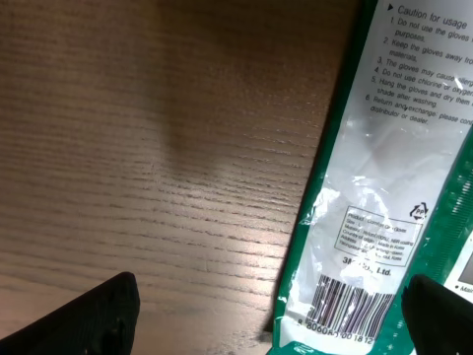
Quick check: width of the barcode?
1.4 inches.

